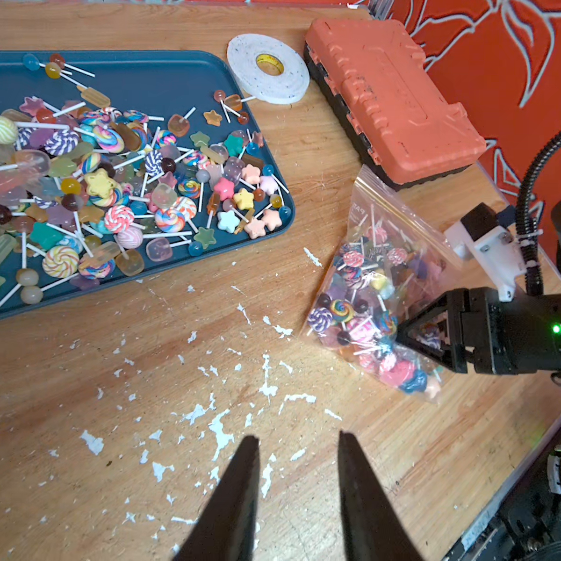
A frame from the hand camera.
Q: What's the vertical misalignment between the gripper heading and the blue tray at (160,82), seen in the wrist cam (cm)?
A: up: 10.7
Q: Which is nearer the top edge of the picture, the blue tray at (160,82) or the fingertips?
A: the blue tray at (160,82)
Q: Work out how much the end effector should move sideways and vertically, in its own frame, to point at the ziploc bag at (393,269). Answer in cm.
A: right: 11.9 and down: 8.0
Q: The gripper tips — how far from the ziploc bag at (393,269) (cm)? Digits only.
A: 30.9
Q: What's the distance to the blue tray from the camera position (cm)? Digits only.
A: 38.8
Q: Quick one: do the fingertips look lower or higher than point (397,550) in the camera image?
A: higher
